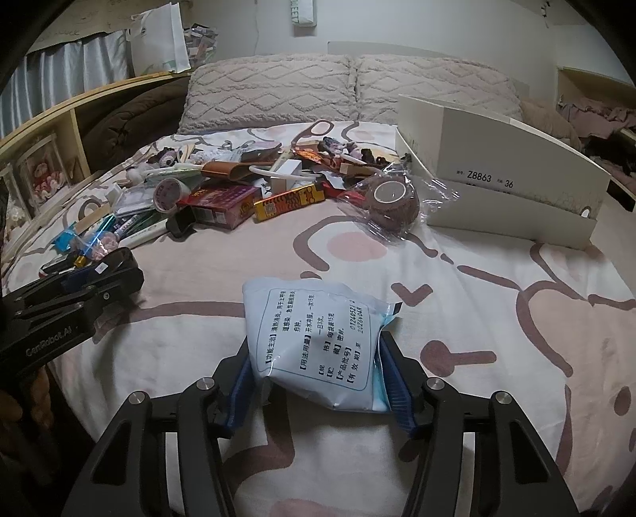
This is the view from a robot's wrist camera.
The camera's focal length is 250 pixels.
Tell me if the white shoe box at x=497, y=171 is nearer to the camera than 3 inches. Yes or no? no
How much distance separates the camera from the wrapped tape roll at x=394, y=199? about 7 inches
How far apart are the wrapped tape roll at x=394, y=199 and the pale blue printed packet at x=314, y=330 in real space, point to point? about 6 inches
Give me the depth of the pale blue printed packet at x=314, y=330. about 4 inches
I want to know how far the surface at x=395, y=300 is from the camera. about 6 inches
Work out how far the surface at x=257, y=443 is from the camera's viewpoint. about 3 inches
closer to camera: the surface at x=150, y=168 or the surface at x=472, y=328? the surface at x=472, y=328
